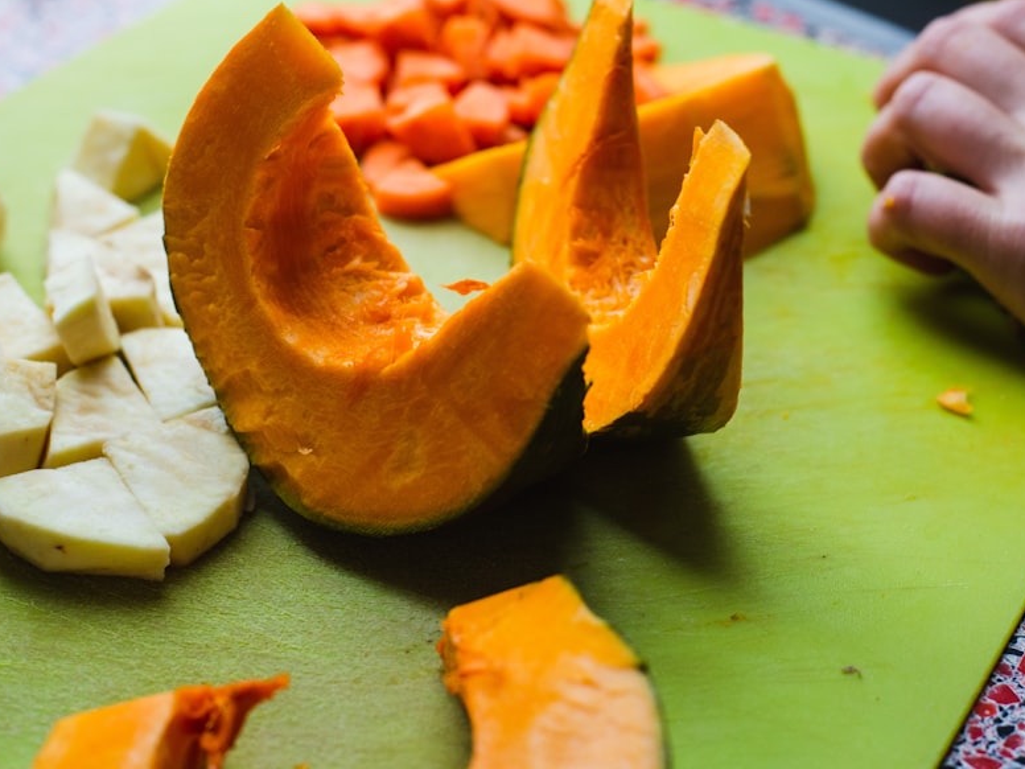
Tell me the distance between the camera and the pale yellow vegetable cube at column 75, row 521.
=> around 21.9 inches
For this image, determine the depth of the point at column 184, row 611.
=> around 21.9 inches
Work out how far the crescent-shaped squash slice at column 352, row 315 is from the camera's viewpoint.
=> around 23.8 inches
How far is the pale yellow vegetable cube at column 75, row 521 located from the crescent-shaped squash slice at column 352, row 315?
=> around 3.9 inches
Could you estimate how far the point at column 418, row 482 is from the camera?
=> around 21.9 inches
